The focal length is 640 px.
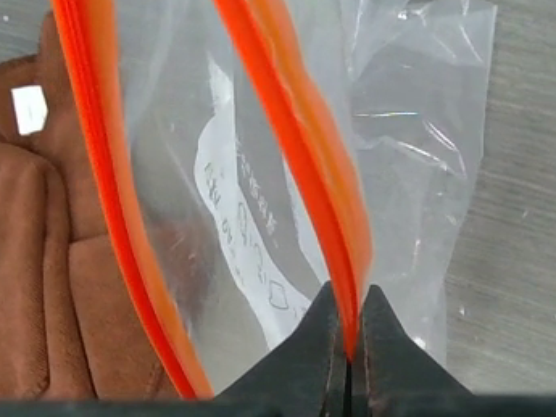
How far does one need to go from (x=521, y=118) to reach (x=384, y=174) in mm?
72

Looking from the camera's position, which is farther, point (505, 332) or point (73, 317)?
point (73, 317)

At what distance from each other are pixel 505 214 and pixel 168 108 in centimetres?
19.2

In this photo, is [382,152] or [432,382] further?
[382,152]

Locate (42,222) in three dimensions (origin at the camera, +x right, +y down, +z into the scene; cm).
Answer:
(-11.9, 0.8, 33.9)

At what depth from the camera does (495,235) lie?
0.973 ft

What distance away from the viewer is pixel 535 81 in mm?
296

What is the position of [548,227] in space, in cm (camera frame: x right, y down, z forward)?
(12.9, 0.9, 28.8)

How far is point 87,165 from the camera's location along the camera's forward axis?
1.153 feet

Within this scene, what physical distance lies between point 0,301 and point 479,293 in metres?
0.235

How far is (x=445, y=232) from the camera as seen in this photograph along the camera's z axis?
30.5cm

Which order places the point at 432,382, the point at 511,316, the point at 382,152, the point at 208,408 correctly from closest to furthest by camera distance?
the point at 208,408, the point at 432,382, the point at 511,316, the point at 382,152

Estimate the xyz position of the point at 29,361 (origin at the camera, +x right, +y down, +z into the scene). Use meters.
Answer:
(-0.120, 0.075, 0.325)

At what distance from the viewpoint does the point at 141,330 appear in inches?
12.68

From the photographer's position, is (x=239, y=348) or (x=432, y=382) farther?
(x=239, y=348)

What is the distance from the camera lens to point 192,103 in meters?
0.359

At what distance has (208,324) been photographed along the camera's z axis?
342 millimetres

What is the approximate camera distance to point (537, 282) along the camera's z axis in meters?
0.288

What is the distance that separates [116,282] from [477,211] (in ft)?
0.596

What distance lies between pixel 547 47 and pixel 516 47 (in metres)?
0.015

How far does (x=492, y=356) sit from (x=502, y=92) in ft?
0.423

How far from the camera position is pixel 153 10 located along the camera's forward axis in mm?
377

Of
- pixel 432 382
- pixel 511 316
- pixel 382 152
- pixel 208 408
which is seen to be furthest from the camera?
pixel 382 152
